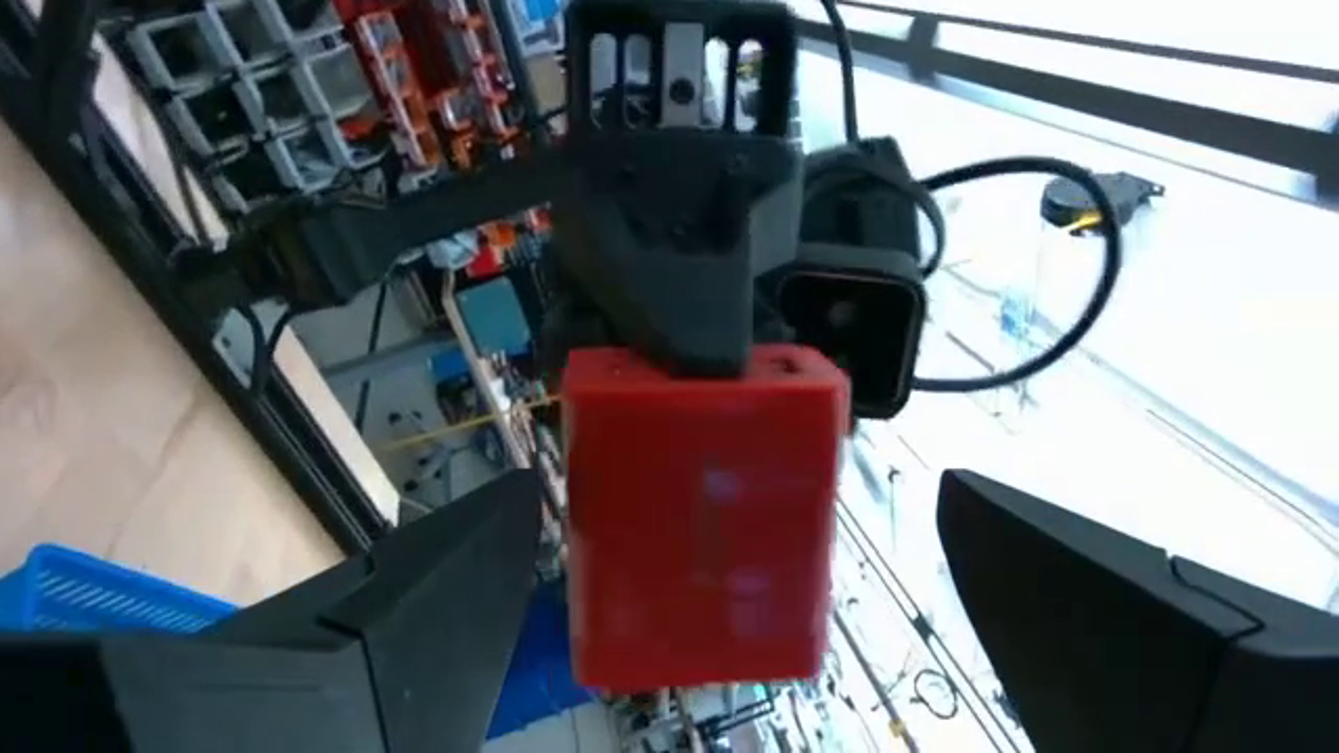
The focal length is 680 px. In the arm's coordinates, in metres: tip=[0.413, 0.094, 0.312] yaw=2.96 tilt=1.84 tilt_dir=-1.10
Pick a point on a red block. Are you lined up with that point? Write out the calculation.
Red block: at (701, 513)
Spot straight below the gripper: (739, 496)
Offset right in the image ≈ 0.000 m
Offset up in the image ≈ 0.008 m (measured in the arm's xy plane; from this camera angle, the point appears below the landing spot)
Image right, in the arm's axes = (cos(yaw), sin(yaw)) = (cos(2.96), sin(2.96)) = (-0.984, 0.181)
Image up, in the arm's axes = (-sin(yaw), cos(yaw)) = (-0.181, -0.984)
Move = offset right · image right + offset up · image up = 0.000 · (-0.984, 0.181) + 0.008 · (-0.181, -0.984) = (-0.001, -0.008) m
New position = tip + move = (0.413, 0.094) + (-0.001, -0.008) = (0.412, 0.086) m
Length of the move = √((-0.001)² + (-0.008)²) = 0.008 m
Lined up (within 0.02 m)? 0.008 < 0.02, so yes
